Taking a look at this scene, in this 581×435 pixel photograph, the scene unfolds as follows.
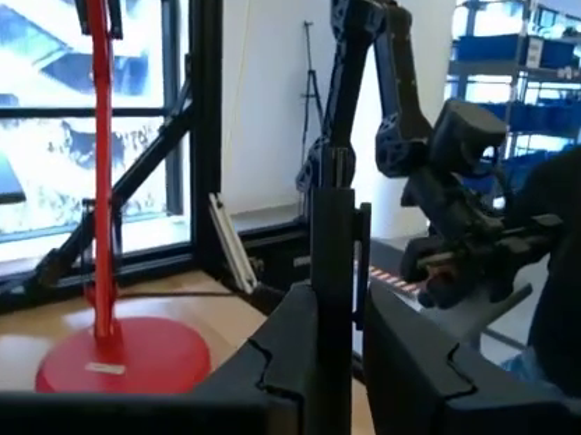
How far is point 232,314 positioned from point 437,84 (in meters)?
3.21

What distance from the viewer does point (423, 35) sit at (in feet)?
10.46

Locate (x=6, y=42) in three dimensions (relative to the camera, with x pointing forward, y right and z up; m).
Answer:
(2.652, -1.681, 1.036)

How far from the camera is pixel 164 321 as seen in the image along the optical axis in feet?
1.51

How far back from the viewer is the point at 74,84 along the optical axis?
294.1 centimetres

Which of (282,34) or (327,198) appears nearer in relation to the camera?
(327,198)

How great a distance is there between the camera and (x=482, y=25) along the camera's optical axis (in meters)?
3.48

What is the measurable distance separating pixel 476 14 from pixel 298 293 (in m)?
3.96

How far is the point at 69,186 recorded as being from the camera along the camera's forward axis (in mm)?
3106

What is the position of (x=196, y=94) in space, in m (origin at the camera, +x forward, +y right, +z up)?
(0.581, -0.121, 0.158)

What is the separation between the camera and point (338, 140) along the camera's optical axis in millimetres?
726

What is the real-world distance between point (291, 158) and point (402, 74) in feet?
9.43

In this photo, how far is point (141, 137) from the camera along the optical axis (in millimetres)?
3224

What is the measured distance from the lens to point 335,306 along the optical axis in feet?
0.33

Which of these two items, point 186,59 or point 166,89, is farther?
point 166,89

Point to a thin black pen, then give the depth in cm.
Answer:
(333, 248), 10.1 cm

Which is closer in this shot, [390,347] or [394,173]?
[390,347]

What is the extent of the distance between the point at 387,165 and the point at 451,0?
3.17 metres
